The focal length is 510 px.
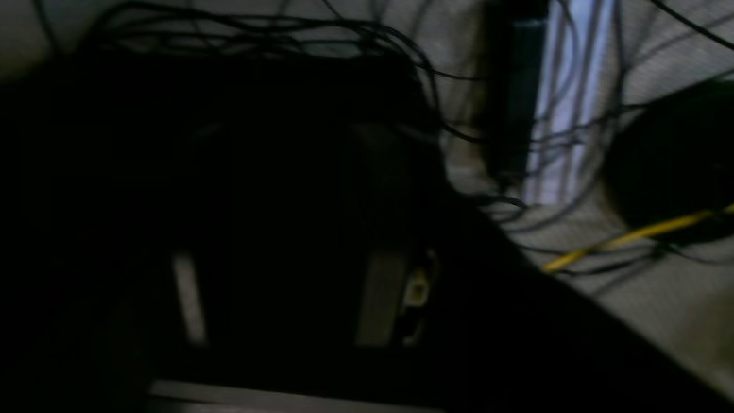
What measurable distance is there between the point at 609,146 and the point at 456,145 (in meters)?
0.19

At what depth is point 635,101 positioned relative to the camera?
0.66m

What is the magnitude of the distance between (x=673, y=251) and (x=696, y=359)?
0.737 ft

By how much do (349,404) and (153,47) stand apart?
58.3 cm

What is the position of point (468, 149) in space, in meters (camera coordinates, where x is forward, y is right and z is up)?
(0.695, 0.129, 0.075)

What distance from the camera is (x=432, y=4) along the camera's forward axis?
0.61m

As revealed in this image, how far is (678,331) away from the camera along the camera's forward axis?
33.63 inches

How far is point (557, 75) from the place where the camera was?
61.7 centimetres

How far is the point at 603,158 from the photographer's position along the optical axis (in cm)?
69.8

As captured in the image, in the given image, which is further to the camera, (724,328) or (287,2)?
(724,328)

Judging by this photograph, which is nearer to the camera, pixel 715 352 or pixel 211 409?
pixel 211 409

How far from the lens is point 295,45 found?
64.5 centimetres

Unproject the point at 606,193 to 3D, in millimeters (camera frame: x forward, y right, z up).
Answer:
(726, 314, 18)

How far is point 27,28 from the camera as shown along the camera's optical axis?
25.16 inches

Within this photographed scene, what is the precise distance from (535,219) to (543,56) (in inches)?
9.69

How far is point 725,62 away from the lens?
0.63 metres

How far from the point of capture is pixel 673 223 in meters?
0.73

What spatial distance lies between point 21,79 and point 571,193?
0.78 m

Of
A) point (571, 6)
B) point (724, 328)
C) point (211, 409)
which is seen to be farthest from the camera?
point (724, 328)

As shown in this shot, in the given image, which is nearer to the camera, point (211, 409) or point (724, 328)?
point (211, 409)

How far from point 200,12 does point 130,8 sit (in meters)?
0.09

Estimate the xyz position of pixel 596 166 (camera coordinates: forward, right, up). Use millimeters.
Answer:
(704, 292, 52)

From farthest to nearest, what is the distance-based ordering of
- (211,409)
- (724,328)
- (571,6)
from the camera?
(724,328) → (571,6) → (211,409)
